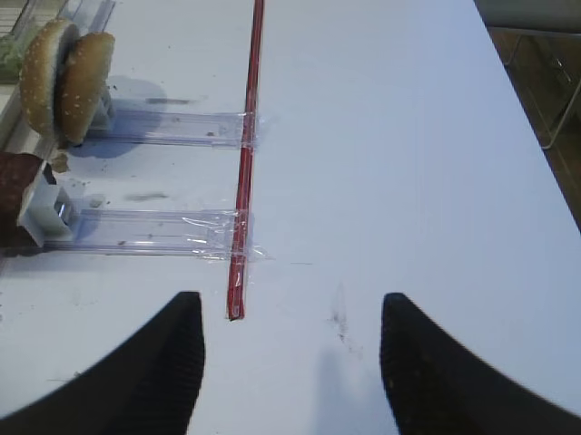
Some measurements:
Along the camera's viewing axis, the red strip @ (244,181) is 36.3 cm out.
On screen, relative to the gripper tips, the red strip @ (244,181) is higher.
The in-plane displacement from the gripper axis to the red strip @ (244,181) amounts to 3.8 cm to the left and 4.2 cm down.
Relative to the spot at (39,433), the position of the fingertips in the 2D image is higher.
